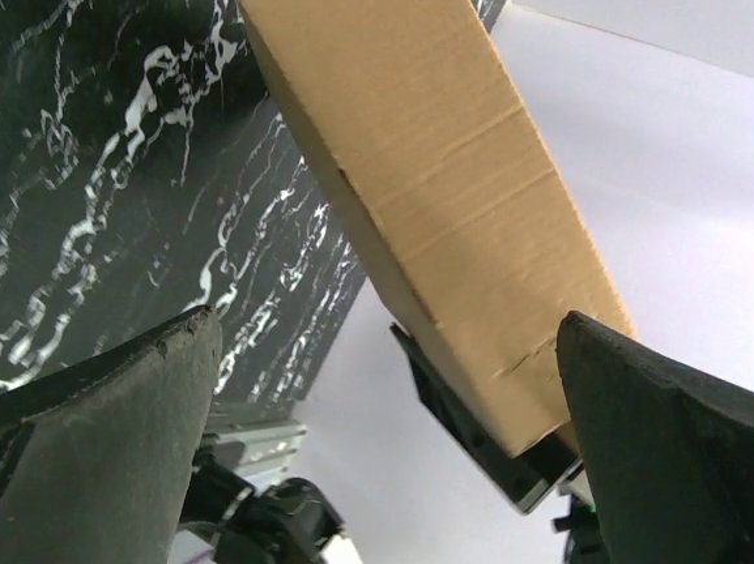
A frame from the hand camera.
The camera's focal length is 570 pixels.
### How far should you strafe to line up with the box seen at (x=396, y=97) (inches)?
0.1 right

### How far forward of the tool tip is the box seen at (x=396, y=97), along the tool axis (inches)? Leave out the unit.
2.6

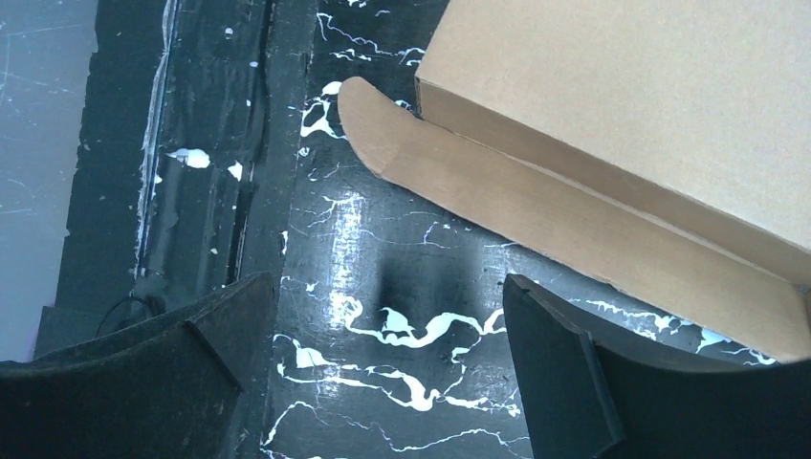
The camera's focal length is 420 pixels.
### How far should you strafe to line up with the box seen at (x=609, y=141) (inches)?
4.2 right

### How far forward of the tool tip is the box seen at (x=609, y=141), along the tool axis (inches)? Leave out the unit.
3.1

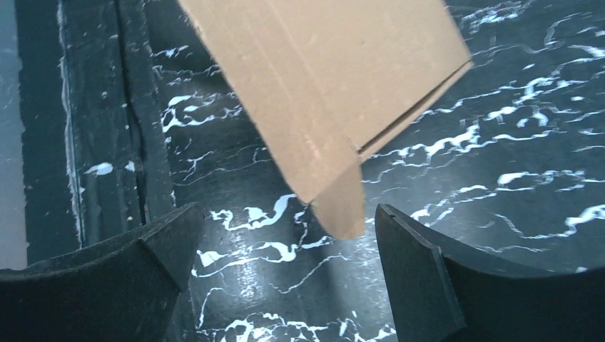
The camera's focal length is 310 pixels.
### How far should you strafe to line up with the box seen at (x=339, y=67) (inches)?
1.3 right

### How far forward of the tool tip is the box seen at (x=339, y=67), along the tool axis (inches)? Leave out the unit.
4.0

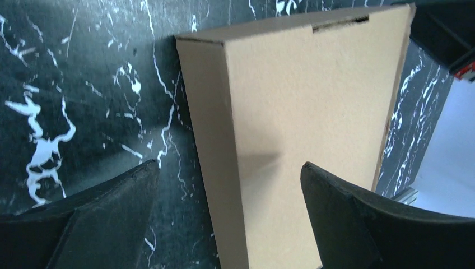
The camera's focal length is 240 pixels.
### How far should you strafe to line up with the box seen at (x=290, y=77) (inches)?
1.4 right

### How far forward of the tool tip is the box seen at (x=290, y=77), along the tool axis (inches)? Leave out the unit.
1.4

